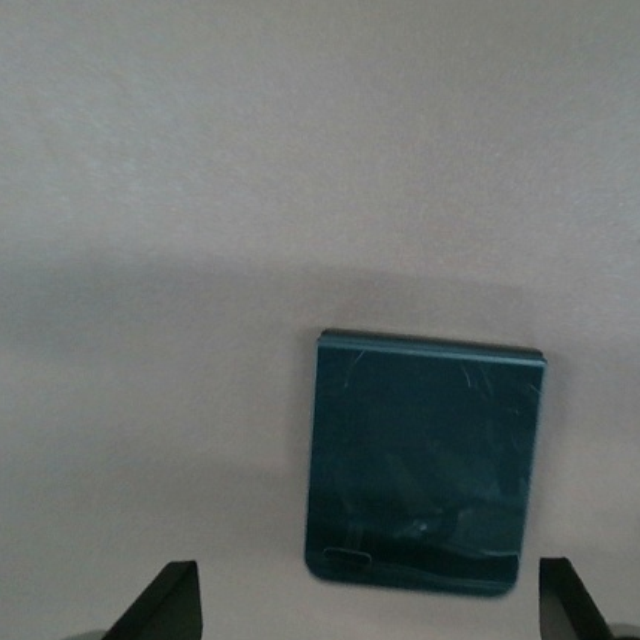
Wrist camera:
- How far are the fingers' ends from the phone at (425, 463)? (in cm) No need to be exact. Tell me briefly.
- Around 4 cm, I'd say.
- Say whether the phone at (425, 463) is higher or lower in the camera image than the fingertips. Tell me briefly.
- The phone at (425, 463) is higher in the camera image.
